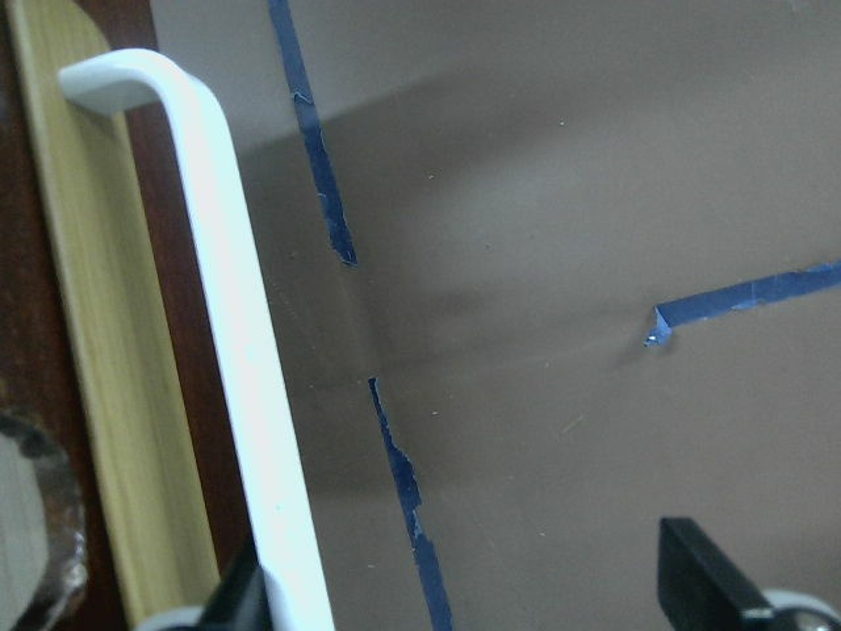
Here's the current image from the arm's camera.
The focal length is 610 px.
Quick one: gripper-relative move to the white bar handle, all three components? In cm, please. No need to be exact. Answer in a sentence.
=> The three-part move needed to put the fingertips on the white bar handle is 9 centimetres to the left, 12 centimetres up and 0 centimetres back.
